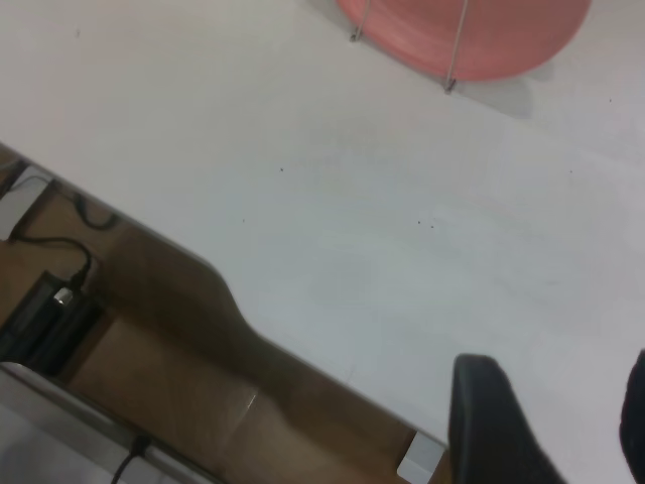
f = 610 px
Pixel <359, 236> lies at roughly 43 cm from the camera.
Pixel <419, 305> has a depth from the camera of 41 cm.
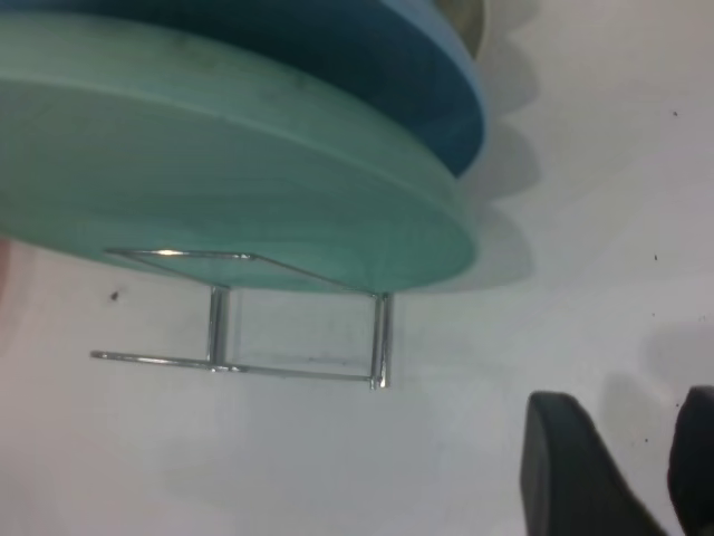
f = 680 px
The teal plate at <223, 168> lies at roughly 16 cm from the camera.
The rack at <240, 335> has a depth from the camera of 33 cm.
